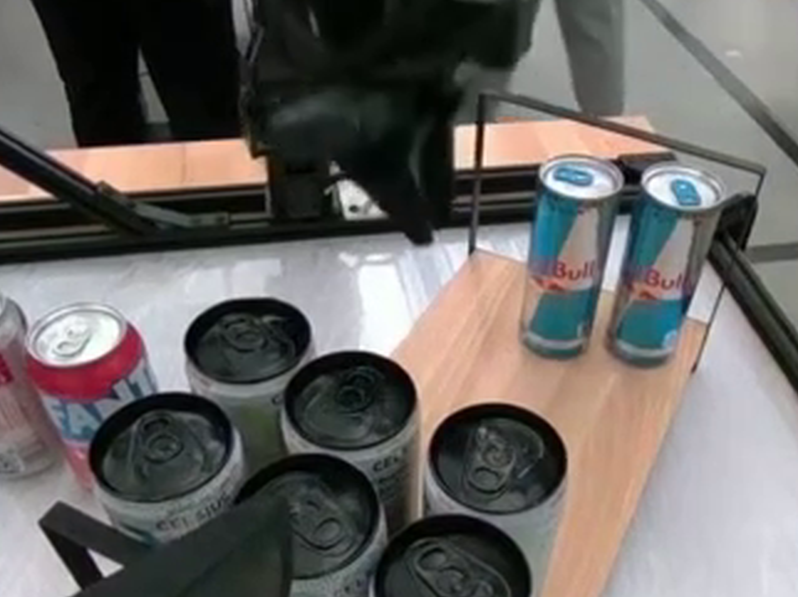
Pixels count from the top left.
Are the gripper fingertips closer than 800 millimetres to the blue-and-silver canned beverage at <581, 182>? yes
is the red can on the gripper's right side no
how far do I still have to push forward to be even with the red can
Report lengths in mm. ~321 millimetres
